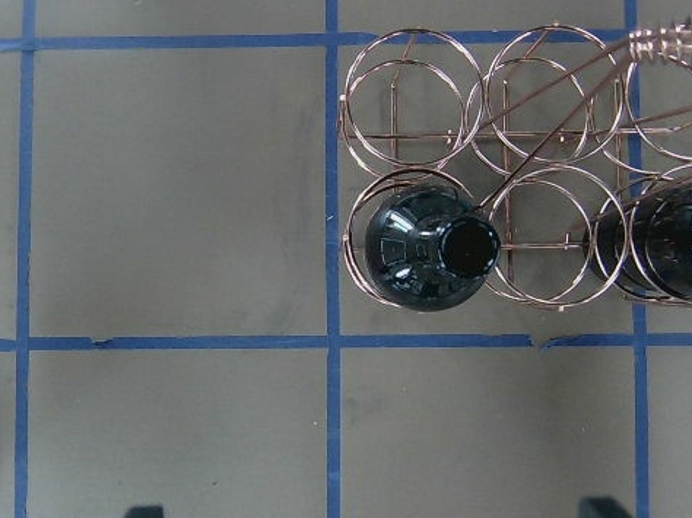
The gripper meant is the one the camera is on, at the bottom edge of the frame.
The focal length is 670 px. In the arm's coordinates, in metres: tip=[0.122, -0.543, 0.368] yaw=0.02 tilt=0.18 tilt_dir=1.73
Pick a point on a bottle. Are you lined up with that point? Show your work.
Bottle: pixel (432, 245)
Spot straight below the gripper: (347, 381)
Offset right in the picture ≈ 0.034 m
Offset up in the picture ≈ 0.077 m
Picture right, in the arm's axes = (cos(yaw), sin(yaw)) = (cos(0.02), sin(0.02)) = (1.000, 0.020)
Picture up, in the arm's axes = (-sin(yaw), cos(yaw)) = (-0.020, 1.000)
Move = offset right × picture right + offset up × picture up = 0.034 × (1.000, 0.020) + 0.077 × (-0.020, 1.000) = (0.032, 0.078) m
Goal = tip + move = (0.122, -0.543) + (0.032, 0.078) = (0.154, -0.465) m
Distance to move = √(0.032² + 0.078²) = 0.084 m
Lined up (within 0.02 m)? 0.084 ≥ 0.02, so no
